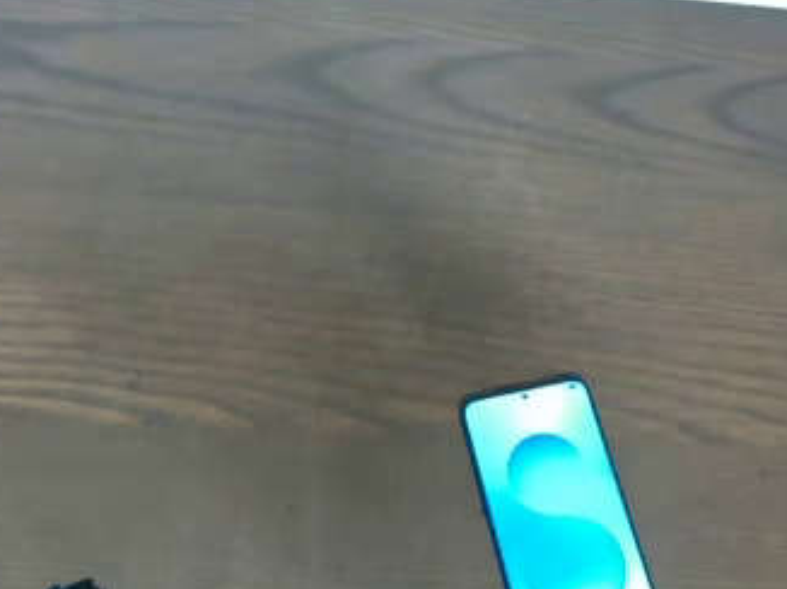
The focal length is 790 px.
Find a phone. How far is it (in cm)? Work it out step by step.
Location: (556, 510)
Opposite edges: (496, 547), (626, 511)
Size in the image = √((626 - 496)² + (547 - 511)²) = 135 px
Real size ≈ 7.4 cm
Depth = focal length · real size / size in the image = 790 · 7.4 / 135 = 43.3 cm
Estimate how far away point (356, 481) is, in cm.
42.4
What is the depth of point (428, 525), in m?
0.419
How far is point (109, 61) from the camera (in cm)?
51.7
